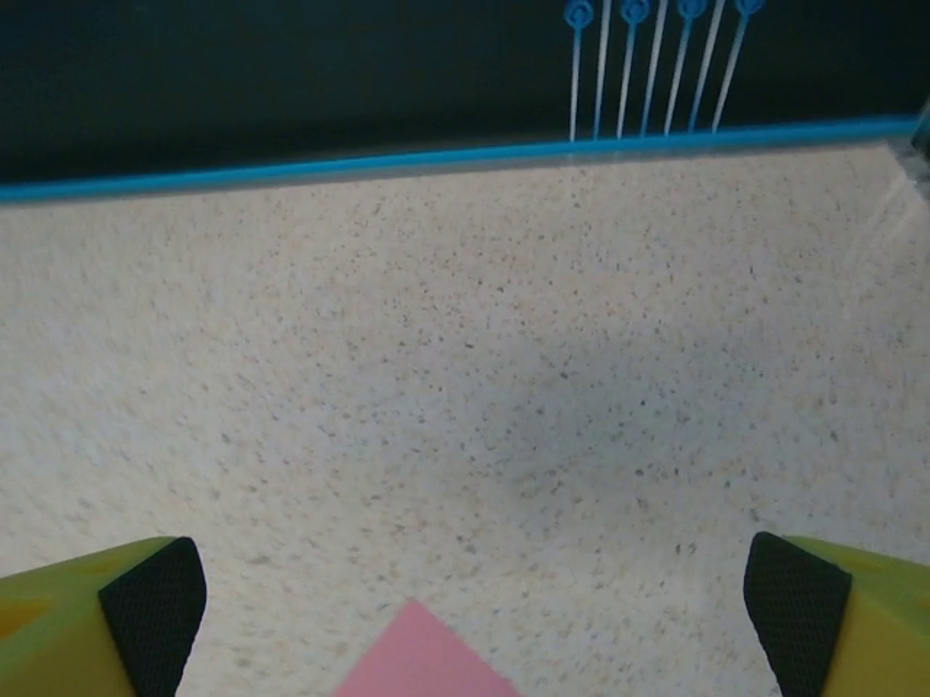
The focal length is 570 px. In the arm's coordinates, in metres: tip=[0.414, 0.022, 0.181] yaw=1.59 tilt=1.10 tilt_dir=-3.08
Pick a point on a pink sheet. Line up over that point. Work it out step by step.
Pink sheet: pixel (417, 659)
Where the gripper would land: (512, 690)
Error right in the image ≈ -0.040 m
Error up in the image ≈ 0.012 m
Image right, in the arm's axes = (cos(yaw), sin(yaw)) = (cos(1.59), sin(1.59)) = (-0.019, 1.000)
Image up, in the arm's axes = (-sin(yaw), cos(yaw)) = (-1.000, -0.019)
Move = error right * image right + error up * image up = -0.040 * (-0.019, 1.000) + 0.012 * (-1.000, -0.019) = (-0.011, -0.040) m
Target = tip + move = (0.414, 0.022) + (-0.011, -0.040) = (0.403, -0.018) m
Distance to move = sqrt((-0.011)^2 + (-0.040)^2) = 0.041 m
Lined up already (within 0.02 m)? 0.041 >= 0.02, so no
